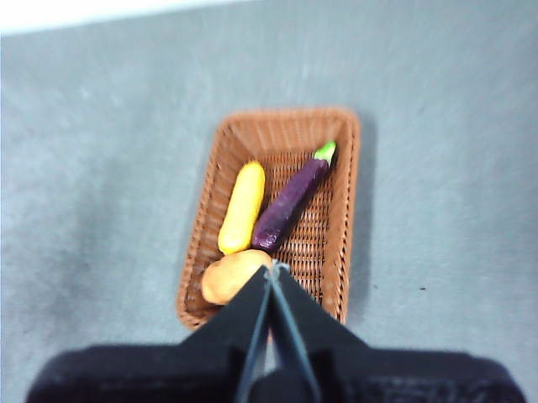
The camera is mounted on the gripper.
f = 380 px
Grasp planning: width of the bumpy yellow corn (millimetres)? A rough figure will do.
Approximately 38 millimetres.
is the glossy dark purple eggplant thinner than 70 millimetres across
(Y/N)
Y.
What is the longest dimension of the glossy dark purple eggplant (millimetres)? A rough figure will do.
Approximately 167 millimetres.
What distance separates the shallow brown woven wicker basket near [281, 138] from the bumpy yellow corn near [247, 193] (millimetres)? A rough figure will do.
Approximately 102 millimetres.
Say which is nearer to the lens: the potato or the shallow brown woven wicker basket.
The potato.
